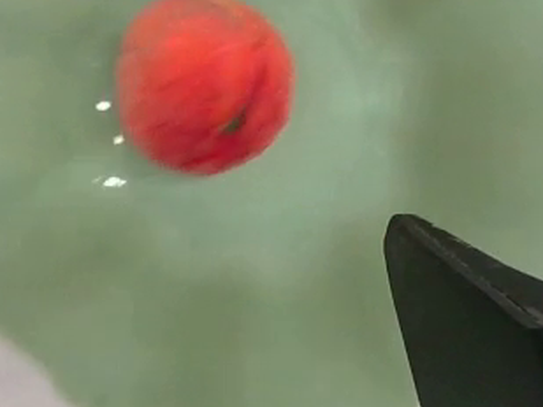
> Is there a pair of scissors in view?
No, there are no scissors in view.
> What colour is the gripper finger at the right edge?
The gripper finger is black.
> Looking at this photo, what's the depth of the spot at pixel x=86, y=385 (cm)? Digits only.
25.2
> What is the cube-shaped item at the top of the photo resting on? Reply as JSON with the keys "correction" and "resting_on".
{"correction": "the item at the top is round, not cube-shaped", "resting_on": "a pale green surface"}
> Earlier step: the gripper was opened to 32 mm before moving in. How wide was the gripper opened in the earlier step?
32 mm
